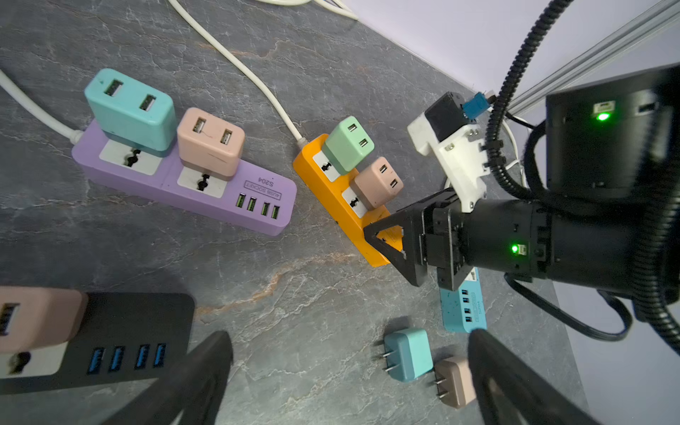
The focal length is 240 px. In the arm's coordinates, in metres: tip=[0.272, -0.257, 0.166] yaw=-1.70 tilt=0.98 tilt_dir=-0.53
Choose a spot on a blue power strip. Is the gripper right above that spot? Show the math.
Blue power strip: pixel (464, 315)
Spot straight below the gripper: (255, 331)
Offset right in the picture: about 0.247 m
Offset up in the picture: about 0.013 m
Picture right, in the arm's axes = (cos(yaw), sin(yaw)) = (cos(-1.70), sin(-1.70)) = (-0.129, -0.992)
Picture up, in the arm's axes = (-sin(yaw), cos(yaw)) = (0.992, -0.129)
Move = offset right * picture right + offset up * picture up = 0.247 * (-0.129, -0.992) + 0.013 * (0.992, -0.129) = (-0.019, -0.247) m
New position = tip + move = (0.272, -0.257) + (-0.019, -0.247) = (0.253, -0.504) m
Length of the move = sqrt((-0.019)^2 + (-0.247)^2) = 0.248 m
Lined up (within 0.02 m)? 0.248 >= 0.02, so no
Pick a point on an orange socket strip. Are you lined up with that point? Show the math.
Orange socket strip: pixel (327, 189)
Spot straight below the gripper: (255, 331)
Offset right in the picture: about 0.052 m
Offset up in the picture: about 0.133 m
Picture right, in the arm's axes = (cos(yaw), sin(yaw)) = (cos(-1.70), sin(-1.70)) = (-0.129, -0.992)
Picture up, in the arm's axes = (-sin(yaw), cos(yaw)) = (0.992, -0.129)
Move = offset right * picture right + offset up * picture up = 0.052 * (-0.129, -0.992) + 0.133 * (0.992, -0.129) = (0.125, -0.069) m
New position = tip + move = (0.272, -0.257) + (0.125, -0.069) = (0.397, -0.326) m
Length of the move = sqrt(0.125^2 + (-0.069)^2) = 0.143 m
Lined up (within 0.02 m)? 0.143 >= 0.02, so no
